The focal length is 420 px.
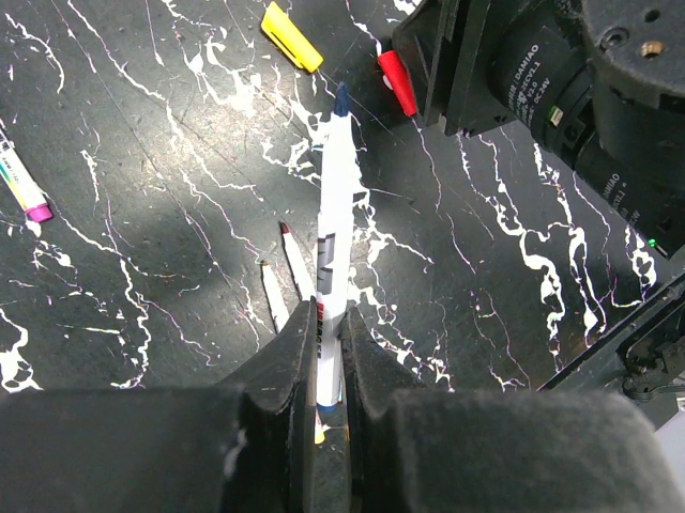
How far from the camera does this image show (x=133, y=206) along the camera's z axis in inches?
9.24

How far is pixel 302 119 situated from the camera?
25.9 cm

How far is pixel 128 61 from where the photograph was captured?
22.3cm

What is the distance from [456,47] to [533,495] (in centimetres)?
20.3

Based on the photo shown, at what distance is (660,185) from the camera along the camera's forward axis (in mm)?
117

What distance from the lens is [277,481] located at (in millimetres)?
63

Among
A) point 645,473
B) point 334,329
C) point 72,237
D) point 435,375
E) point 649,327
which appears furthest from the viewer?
point 649,327

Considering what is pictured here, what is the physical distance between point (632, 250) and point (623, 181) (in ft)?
0.943

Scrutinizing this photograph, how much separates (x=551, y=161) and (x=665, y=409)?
29.9cm

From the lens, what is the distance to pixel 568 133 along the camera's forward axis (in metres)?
0.156

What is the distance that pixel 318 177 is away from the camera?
267mm

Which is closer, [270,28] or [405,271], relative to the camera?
[270,28]

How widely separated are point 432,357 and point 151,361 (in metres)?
0.196

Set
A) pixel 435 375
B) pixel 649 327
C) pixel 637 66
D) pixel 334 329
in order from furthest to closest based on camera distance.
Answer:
pixel 649 327
pixel 435 375
pixel 334 329
pixel 637 66

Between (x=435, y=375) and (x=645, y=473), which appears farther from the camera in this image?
(x=435, y=375)

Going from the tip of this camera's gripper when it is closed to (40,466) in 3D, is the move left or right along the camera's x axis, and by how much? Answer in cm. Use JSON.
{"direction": "left", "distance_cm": 2.0}

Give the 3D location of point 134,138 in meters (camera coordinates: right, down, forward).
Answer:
(-0.110, -0.067, 0.230)

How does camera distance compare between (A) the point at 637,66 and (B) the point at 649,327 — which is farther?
(B) the point at 649,327

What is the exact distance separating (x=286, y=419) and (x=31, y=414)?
0.135ft

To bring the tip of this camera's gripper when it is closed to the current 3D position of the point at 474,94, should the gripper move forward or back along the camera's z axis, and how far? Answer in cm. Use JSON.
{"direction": "forward", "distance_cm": 4.1}

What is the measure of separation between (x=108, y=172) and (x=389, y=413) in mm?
236

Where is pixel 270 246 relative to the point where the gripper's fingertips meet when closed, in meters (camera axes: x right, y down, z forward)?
(-0.039, -0.027, 0.115)

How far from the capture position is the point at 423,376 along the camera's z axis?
1.039 ft

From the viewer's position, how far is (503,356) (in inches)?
13.42

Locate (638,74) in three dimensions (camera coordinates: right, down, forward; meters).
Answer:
(0.071, -0.043, 0.097)

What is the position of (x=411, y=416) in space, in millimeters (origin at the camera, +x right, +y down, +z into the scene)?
(7, 14, 37)

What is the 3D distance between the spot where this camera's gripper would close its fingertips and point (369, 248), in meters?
0.142
